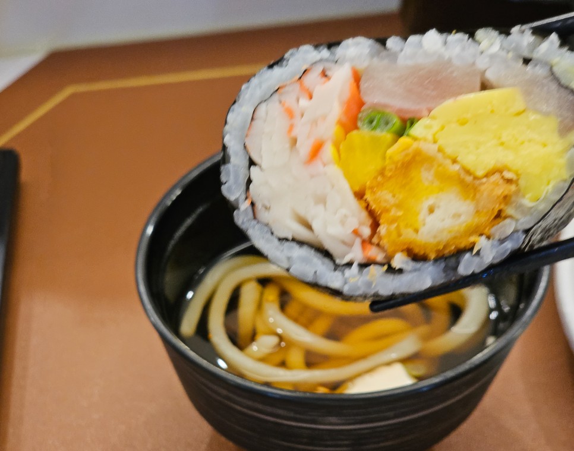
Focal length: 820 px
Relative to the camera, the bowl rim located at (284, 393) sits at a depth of 21.8 cm.
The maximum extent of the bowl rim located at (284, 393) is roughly 10.3 cm.
